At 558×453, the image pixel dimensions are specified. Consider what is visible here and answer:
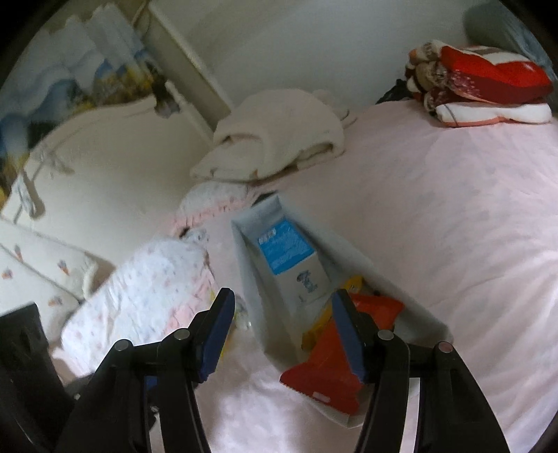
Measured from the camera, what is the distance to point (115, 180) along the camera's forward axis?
0.648m

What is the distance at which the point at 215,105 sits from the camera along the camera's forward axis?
1.046m

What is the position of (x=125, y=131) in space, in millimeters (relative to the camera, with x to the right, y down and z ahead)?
(-709, -478, 678)

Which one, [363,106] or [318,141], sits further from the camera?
[363,106]

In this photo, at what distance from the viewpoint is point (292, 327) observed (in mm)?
268

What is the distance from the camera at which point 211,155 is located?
2.607ft

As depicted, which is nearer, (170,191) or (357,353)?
(357,353)

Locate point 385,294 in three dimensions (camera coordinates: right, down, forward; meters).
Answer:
(0.098, 0.054, 0.187)

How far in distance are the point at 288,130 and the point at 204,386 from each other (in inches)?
28.00

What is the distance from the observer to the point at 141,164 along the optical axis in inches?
29.67

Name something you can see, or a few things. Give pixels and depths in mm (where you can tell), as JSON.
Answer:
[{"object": "carton", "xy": [289, 254], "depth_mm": 280}, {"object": "red packet", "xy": [328, 362], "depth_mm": 150}, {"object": "box", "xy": [251, 279]}]

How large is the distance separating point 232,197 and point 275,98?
1.350 ft

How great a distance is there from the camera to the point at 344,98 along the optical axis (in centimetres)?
87.8

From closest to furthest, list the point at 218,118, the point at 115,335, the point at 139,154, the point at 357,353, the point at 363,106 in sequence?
the point at 357,353, the point at 115,335, the point at 139,154, the point at 363,106, the point at 218,118

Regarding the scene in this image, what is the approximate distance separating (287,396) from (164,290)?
404mm

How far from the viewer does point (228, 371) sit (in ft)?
0.954

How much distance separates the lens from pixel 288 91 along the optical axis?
66.0cm

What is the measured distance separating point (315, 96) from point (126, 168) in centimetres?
82.0
